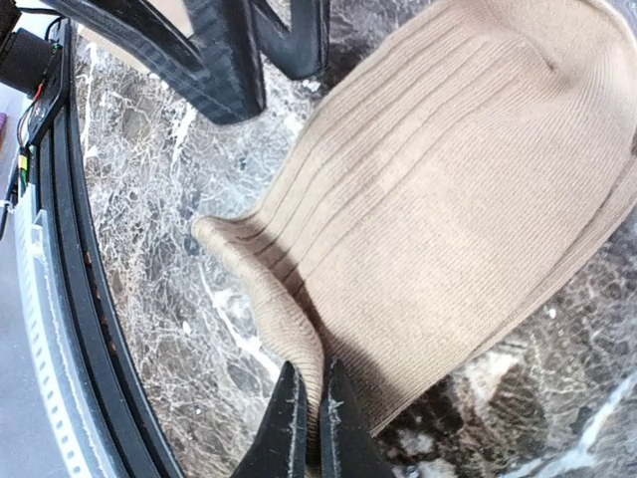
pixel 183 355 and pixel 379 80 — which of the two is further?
pixel 183 355

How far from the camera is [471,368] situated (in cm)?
8.1

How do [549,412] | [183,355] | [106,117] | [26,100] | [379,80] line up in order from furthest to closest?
1. [26,100]
2. [106,117]
3. [183,355]
4. [379,80]
5. [549,412]

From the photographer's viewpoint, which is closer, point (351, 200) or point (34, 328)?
point (351, 200)

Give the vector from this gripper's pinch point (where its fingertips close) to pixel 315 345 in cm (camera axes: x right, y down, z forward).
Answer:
(0.0, -0.4, 0.2)

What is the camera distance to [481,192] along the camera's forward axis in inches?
3.13

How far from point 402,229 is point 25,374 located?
296mm

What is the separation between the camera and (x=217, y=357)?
117 mm

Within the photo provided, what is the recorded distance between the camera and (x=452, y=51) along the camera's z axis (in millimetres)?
89

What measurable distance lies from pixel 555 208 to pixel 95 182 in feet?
0.730

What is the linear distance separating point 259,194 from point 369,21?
0.081 metres

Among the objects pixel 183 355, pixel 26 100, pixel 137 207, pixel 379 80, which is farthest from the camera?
pixel 26 100

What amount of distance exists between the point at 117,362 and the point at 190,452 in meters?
0.061

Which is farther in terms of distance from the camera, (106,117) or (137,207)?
(106,117)

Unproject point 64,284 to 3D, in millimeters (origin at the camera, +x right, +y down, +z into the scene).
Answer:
(-155, 28, 178)

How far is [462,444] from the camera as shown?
0.255 feet

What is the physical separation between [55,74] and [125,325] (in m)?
0.287

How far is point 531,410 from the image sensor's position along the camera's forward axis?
2.81 inches

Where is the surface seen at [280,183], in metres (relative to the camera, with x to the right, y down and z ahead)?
(-0.009, -0.018, 0.109)

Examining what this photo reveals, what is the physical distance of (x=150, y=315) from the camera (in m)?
0.137

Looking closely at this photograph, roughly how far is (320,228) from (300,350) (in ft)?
0.116

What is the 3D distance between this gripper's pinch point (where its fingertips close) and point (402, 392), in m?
0.026

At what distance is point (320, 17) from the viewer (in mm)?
82

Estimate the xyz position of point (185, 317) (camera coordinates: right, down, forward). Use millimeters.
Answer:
(-49, 31, 127)

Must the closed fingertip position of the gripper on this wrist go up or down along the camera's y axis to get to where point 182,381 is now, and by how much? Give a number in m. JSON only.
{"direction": "down", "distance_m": 0.027}

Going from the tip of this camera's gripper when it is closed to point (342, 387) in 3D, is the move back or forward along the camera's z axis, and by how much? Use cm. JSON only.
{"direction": "back", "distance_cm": 2.0}

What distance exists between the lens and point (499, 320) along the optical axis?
7.5cm
